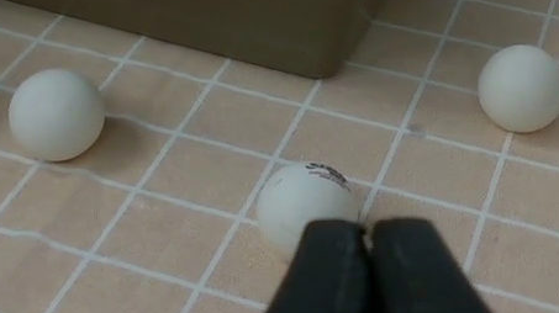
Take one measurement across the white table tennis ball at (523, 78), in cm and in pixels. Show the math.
True size ≈ 4.0 cm
Edge pixels: (523, 44), (523, 132)
Apparent size = 132 − 44 = 88 px
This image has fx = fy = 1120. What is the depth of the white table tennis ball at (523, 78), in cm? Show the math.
Depth = focal length × true size ÷ apparent size = 1120 × 4.0 ÷ 88 = 50.9 cm
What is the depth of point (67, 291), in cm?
43.4
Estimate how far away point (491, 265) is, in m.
0.454
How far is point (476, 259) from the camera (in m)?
0.456
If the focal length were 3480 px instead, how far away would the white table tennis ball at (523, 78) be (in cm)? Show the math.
Depth = focal length × true size ÷ apparent size = 3480 × 4.0 ÷ 88 = 158.2 cm
